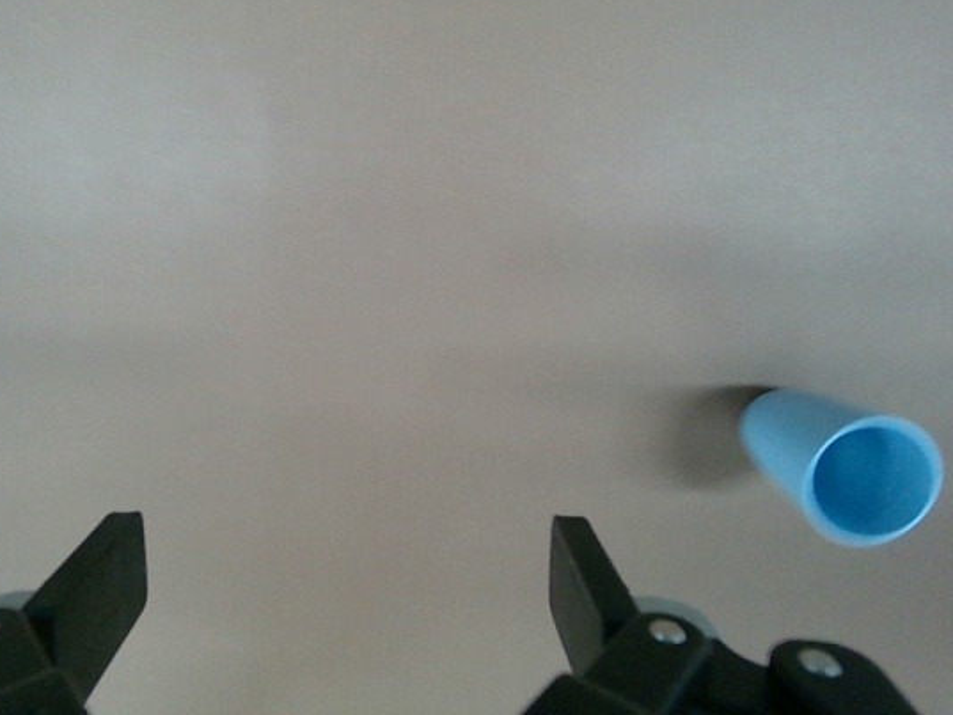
**I want to know how far the blue cup @ <859, 471> is from the camera.
1: 38.5 inches
2: 56.6 inches
3: 17.9 inches
4: 26.2 inches**
3

**Does the end effector need a leftward or rightward shift to align with the blue cup @ <859, 471>?
1: right
2: left**
1

